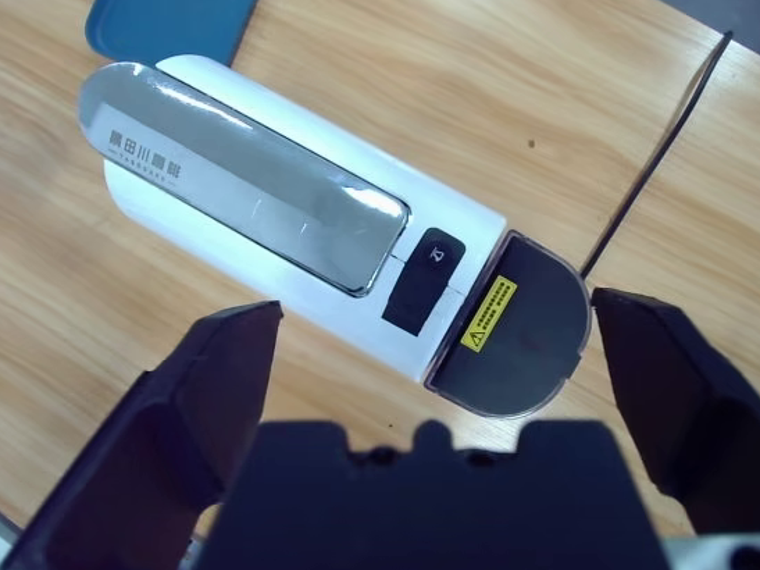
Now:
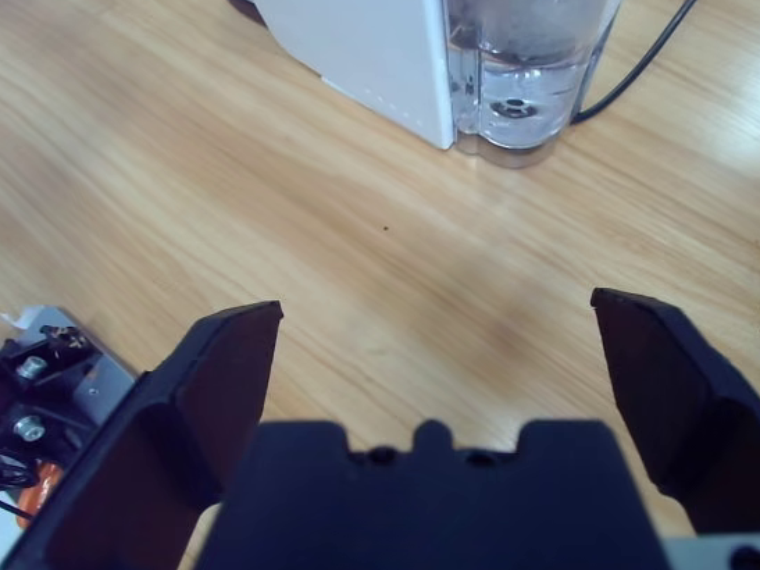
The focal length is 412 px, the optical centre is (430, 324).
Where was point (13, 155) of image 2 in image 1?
[57, 369]
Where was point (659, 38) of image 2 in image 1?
[588, 260]
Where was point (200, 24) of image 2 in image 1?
hidden
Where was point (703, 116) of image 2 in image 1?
hidden
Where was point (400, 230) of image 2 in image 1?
[402, 428]
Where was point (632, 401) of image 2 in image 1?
on the gripper
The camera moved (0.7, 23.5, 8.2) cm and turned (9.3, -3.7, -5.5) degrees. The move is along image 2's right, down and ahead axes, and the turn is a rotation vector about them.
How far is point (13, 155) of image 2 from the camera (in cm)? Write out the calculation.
In image 1: (57, 369)
Lens distortion: too large to triangulate
Depth ≈ 36.0 cm
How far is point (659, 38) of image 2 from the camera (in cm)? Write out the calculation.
In image 1: (588, 260)
Lens distortion: small
Without the rotation = (588, 260) rotated by (-9.3, 3.7, 5.5) degrees = (620, 343)
Parallax in y = 343 − 38 = 305 px
Pixels from centre = 343 − 324 = 19 px
Depth = (focal length × move down − pixels from centre × move ahead) / parallax = (412 × 23.5 − 19 × 8.2) / 305 = (9682 − 155.8) / 305 = 9526.2 / 305 = 31.2 cm
